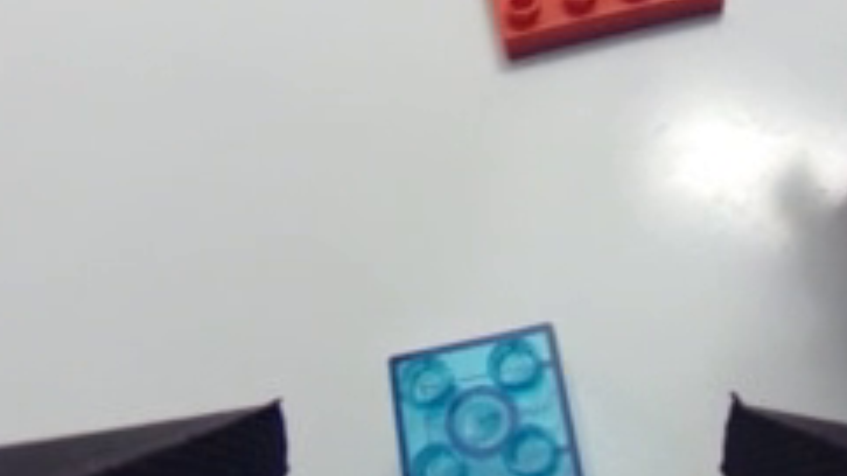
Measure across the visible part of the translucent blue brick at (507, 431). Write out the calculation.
Physical size ≈ 3.0 cm
Edges: (400, 455), (568, 419)
Apparent size = √((568 - 400)² + (455 - 419)²) = 172 px
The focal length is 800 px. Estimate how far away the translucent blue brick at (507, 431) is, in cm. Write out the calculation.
Distance = focal length · physical size / apparent size = 800 · 3.0 / 172 = 14.0 cm
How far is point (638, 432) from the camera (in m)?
0.167
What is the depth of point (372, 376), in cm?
18.4
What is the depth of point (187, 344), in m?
0.196
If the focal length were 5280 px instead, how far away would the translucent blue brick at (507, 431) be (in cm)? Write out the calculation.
Distance = focal length · physical size / apparent size = 5280 · 3.0 / 172 = 92.1 cm
